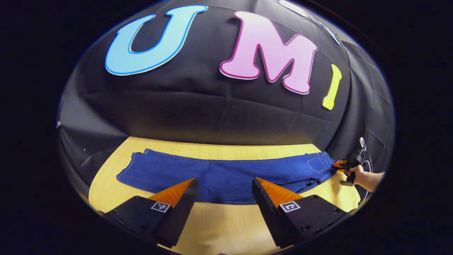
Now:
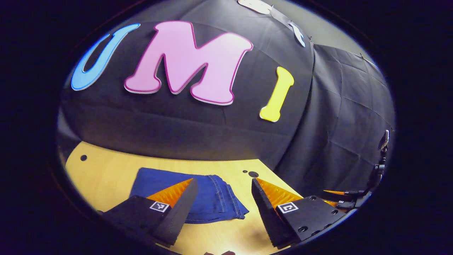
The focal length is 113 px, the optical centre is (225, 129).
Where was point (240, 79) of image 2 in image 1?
hidden
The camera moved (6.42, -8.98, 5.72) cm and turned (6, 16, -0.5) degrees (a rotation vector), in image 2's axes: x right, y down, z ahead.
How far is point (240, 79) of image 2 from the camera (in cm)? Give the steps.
Same point in image 1: hidden, so can't triangulate
Depth ~ 36.7 cm
